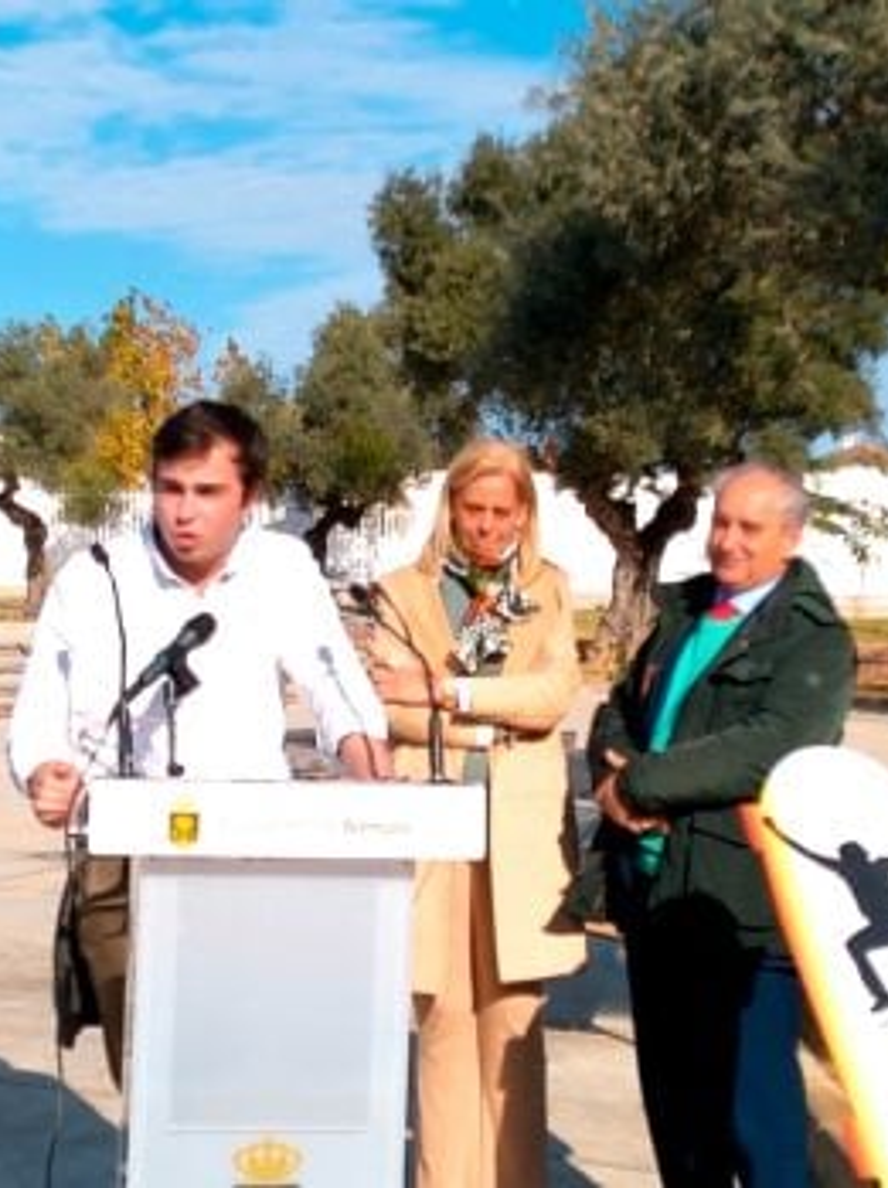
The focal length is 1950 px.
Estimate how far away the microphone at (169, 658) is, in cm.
349.4
